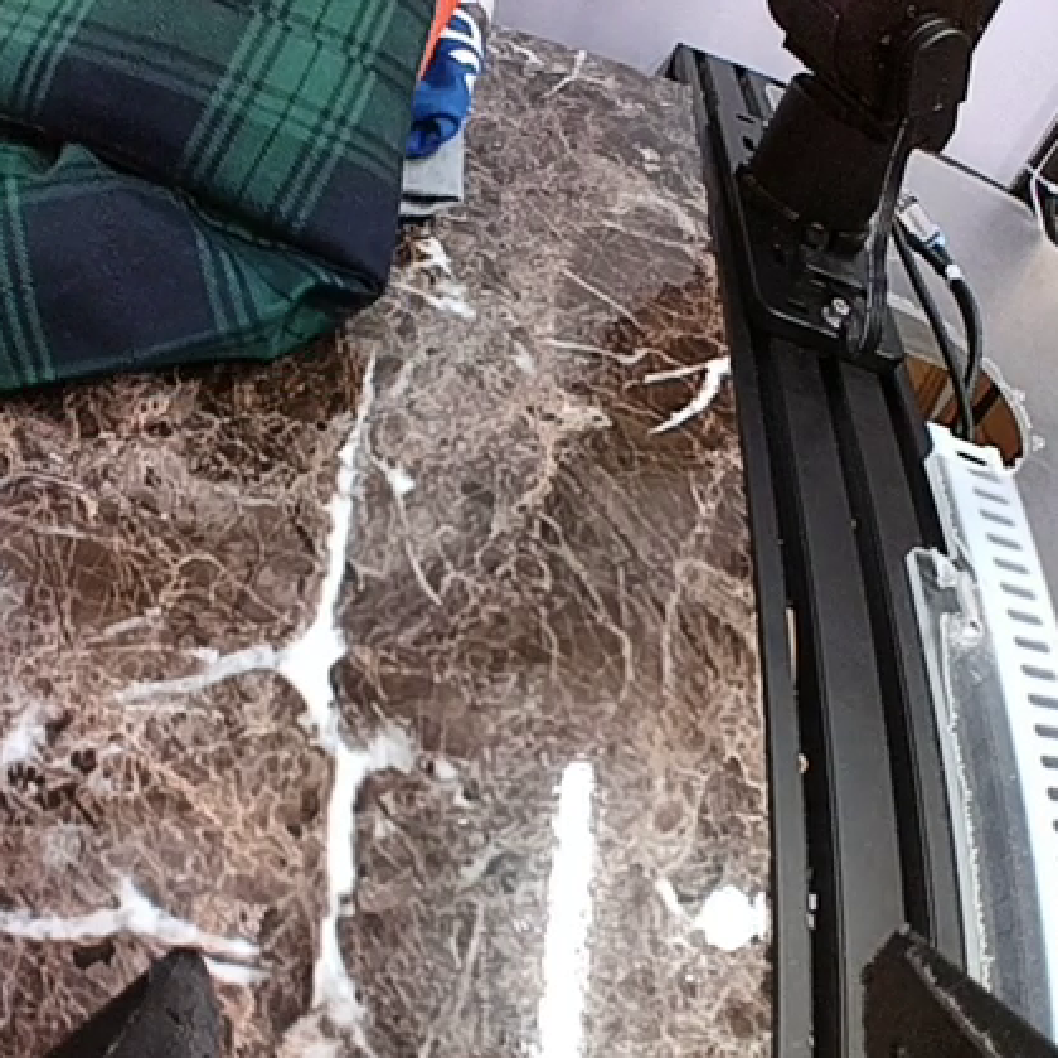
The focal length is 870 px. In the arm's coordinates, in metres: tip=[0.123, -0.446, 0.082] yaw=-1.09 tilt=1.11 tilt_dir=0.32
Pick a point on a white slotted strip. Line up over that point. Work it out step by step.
White slotted strip: at (976, 489)
Going straight down, the gripper lands at: (435, 1042)
Gap right in the picture: about 0.194 m
Gap up in the picture: about 0.181 m
Picture right, in the arm's axes = (cos(yaw), sin(yaw)) = (cos(-1.09), sin(-1.09)) = (0.462, -0.887)
Picture up, in the arm's axes = (-sin(yaw), cos(yaw)) = (0.887, 0.462)
Move = gap right * picture right + gap up * picture up = 0.194 * (0.462, -0.887) + 0.181 * (0.887, 0.462) = (0.250, -0.088) m
Target = tip + move = (0.123, -0.446) + (0.250, -0.088) = (0.373, -0.534) m
Length of the move = sqrt(0.250^2 + (-0.088)^2) = 0.265 m
Already lined up (within 0.02 m)? 0.265 >= 0.02, so no
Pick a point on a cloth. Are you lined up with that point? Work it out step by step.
Cloth: at (175, 192)
Going straight down, the gripper lands at: (435, 1042)
Gap right in the picture: about -0.088 m
Gap up in the picture: about 0.175 m
Picture right, in the arm's axes = (cos(yaw), sin(yaw)) = (cos(-1.09), sin(-1.09)) = (0.462, -0.887)
Picture up, in the arm's axes = (-sin(yaw), cos(yaw)) = (0.887, 0.462)
Move = gap right * picture right + gap up * picture up = -0.088 * (0.462, -0.887) + 0.175 * (0.887, 0.462) = (0.115, 0.159) m
Target = tip + move = (0.123, -0.446) + (0.115, 0.159) = (0.238, -0.287) m
Length of the move = sqrt(0.115^2 + 0.159^2) = 0.196 m
Lined up (within 0.02 m)? 0.196 >= 0.02, so no
